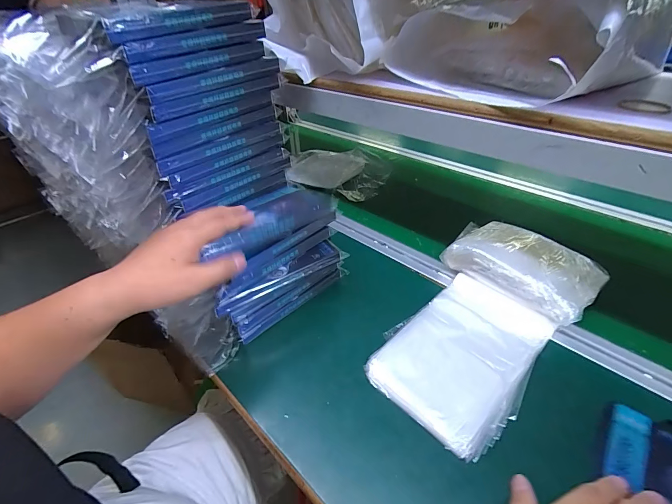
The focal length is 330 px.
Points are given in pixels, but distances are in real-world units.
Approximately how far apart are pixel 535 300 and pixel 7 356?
20.59 inches

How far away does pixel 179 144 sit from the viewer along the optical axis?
0.359 meters

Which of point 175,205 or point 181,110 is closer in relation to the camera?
point 181,110

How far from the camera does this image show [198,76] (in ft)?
1.145

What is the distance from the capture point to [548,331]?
0.390 m

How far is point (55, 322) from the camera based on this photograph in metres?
0.274

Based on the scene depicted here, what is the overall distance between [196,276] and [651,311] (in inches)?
26.43

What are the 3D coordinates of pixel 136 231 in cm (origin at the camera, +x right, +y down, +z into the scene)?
(-23.3, -2.4, 38.9)

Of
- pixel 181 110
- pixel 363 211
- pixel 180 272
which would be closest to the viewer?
pixel 180 272

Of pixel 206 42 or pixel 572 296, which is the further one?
pixel 572 296

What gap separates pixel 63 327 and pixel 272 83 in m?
0.338

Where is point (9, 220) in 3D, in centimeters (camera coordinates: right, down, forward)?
(-183.9, -17.5, 187.3)

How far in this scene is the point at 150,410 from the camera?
111.0cm

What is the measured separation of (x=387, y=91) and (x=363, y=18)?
0.288ft

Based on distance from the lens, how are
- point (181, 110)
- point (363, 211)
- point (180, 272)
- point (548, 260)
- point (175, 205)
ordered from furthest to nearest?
1. point (363, 211)
2. point (548, 260)
3. point (175, 205)
4. point (181, 110)
5. point (180, 272)

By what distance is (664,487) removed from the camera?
0.261 m

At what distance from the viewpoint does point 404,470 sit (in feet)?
0.962

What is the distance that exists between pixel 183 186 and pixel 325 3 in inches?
15.84

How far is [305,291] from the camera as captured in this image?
446 millimetres

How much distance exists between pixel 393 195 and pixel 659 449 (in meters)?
0.516

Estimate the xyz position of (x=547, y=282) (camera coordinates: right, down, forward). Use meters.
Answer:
(0.256, 0.037, 0.403)

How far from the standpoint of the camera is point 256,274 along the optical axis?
1.256 ft

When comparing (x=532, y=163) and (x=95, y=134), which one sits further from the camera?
(x=532, y=163)
